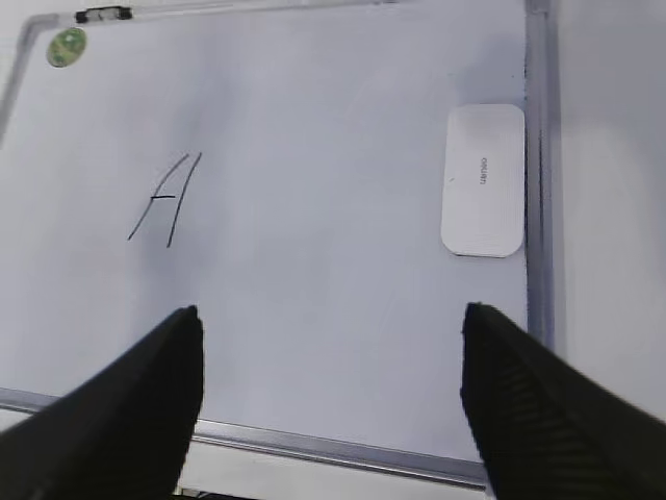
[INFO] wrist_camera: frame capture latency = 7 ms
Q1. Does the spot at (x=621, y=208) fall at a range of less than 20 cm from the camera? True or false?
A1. False

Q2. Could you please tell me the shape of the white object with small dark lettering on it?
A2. Rectangle with rounded corners

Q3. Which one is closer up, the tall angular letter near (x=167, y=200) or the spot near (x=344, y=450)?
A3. spot near (x=344, y=450)

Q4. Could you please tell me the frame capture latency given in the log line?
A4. 7 ms

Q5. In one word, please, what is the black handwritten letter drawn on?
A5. Whiteboard

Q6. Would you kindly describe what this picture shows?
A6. A metal-framed whiteboard has a black letter H drawn on it, with a white rounded rectangular object to the right, a small green round item in the top left corner, and two dark gripper fingers at the bottom of the view.

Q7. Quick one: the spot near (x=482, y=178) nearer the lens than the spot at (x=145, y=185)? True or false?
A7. True

